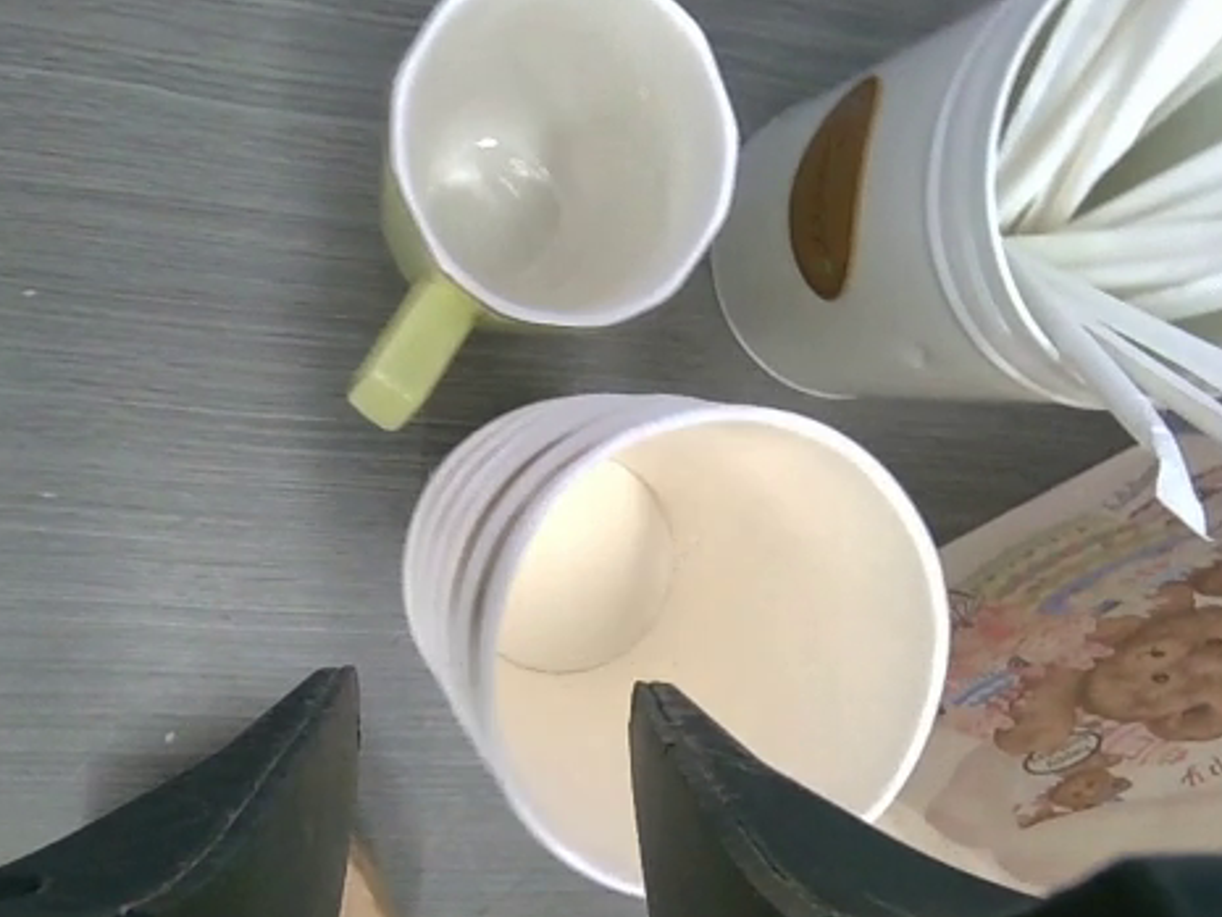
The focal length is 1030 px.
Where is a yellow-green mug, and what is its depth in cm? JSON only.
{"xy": [561, 119], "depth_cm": 31.3}
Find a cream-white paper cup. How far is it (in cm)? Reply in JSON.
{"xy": [863, 277], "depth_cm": 27.3}
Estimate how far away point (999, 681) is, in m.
0.300
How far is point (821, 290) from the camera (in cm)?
29.5
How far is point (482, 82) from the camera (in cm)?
27.1
